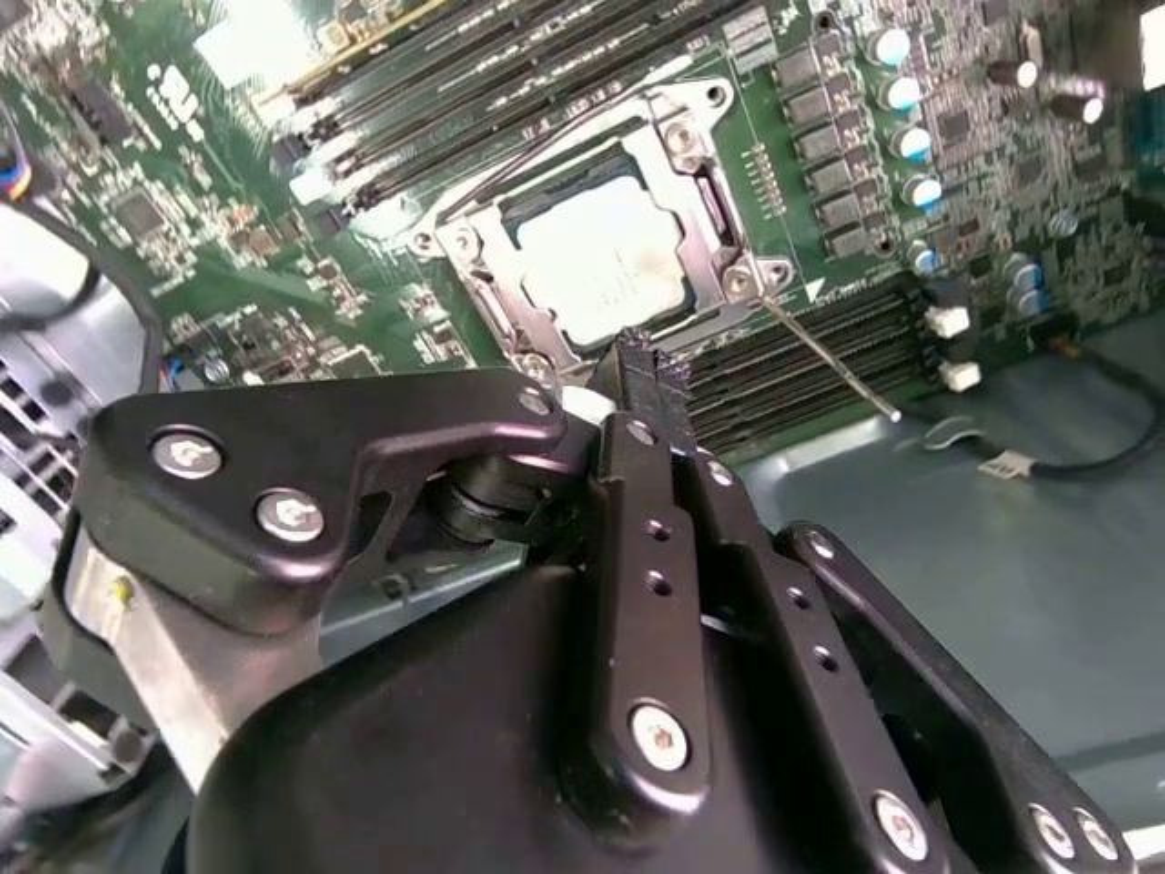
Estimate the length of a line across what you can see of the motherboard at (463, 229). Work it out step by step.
Physical size ≈ 31.9 cm
Edges: (84, 229), (1138, 229)
Size in pixels = 1138 - 84 = 1054 px
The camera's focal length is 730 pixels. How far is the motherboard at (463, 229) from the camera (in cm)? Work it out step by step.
Distance from the camera = focal length * physical size / size in pixels = 730 * 31.9 / 1054 = 22.1 cm
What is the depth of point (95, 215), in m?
0.217
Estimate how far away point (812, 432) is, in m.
0.252
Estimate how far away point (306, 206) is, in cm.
21.4
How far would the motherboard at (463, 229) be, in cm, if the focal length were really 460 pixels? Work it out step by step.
Distance from the camera = focal length * physical size / size in pixels = 460 * 31.9 / 1054 = 13.9 cm
